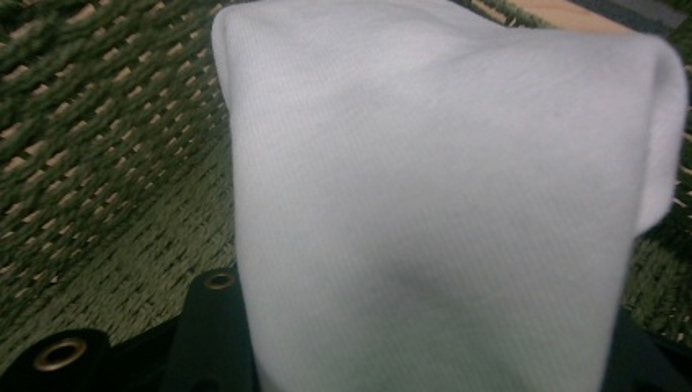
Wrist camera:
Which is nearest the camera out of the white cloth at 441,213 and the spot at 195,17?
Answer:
That's the white cloth at 441,213.
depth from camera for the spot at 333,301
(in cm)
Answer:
Close to 5.3 cm.
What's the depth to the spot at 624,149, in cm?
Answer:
Roughly 4.5 cm from the viewpoint.
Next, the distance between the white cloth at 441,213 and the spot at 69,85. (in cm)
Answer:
Close to 15.1 cm.
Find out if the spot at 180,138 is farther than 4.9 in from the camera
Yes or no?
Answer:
yes
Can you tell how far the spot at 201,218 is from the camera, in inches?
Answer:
Close to 7.8 in.
